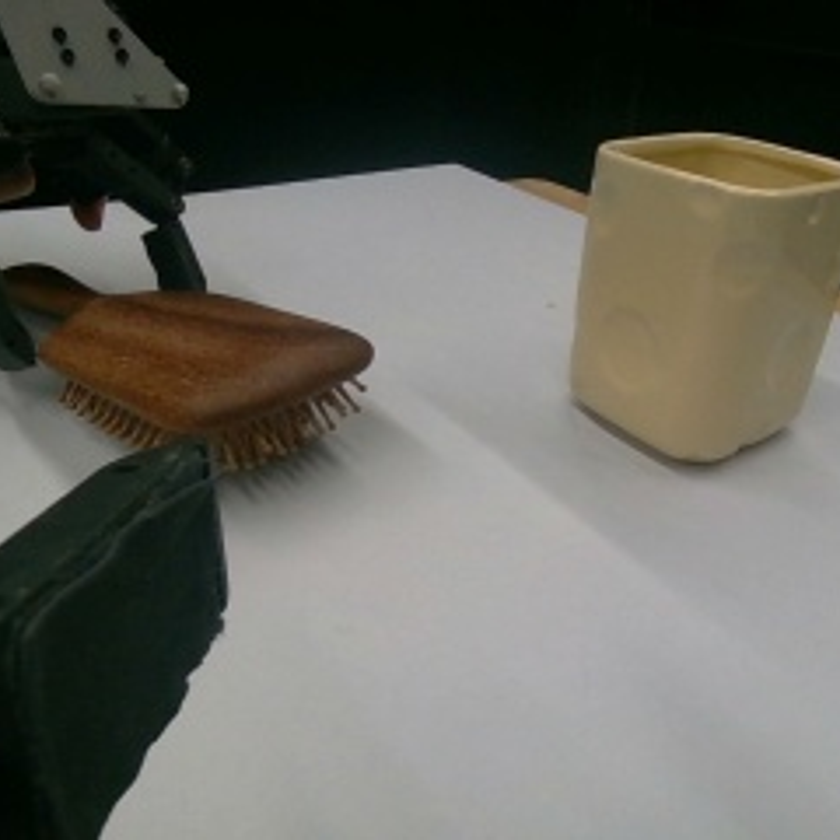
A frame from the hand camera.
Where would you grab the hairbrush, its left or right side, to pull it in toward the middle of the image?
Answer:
right
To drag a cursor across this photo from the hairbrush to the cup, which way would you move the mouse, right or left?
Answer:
right
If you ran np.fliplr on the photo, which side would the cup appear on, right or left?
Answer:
left
